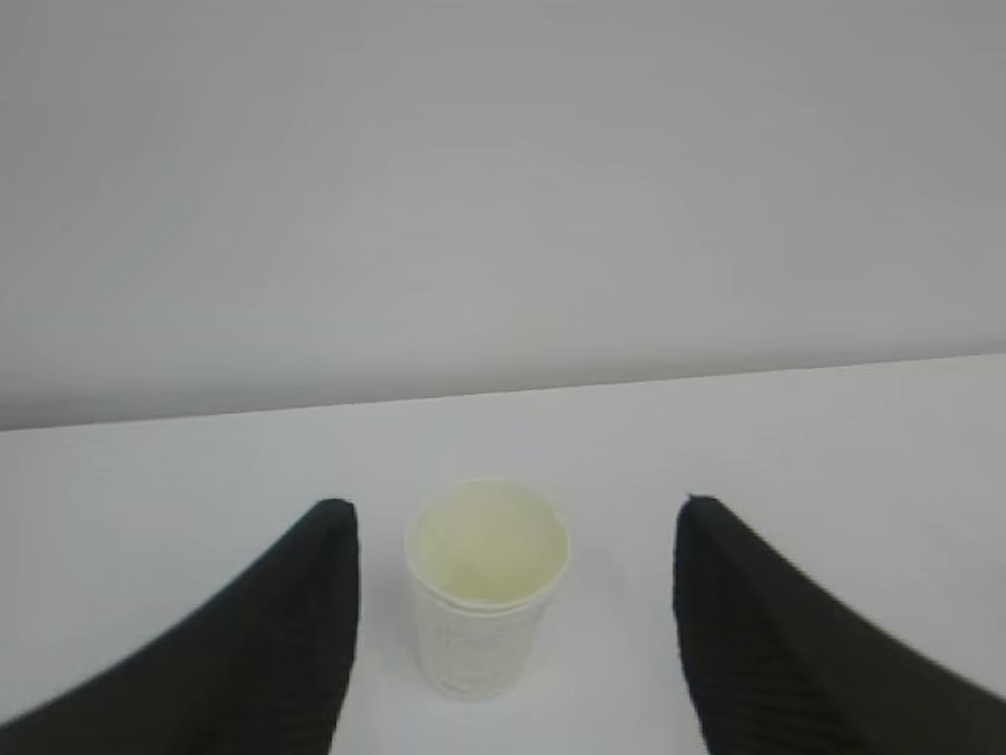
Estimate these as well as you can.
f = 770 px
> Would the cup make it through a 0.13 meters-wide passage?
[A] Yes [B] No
[A] Yes
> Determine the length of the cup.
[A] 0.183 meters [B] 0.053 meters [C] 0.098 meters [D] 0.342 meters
[C] 0.098 meters
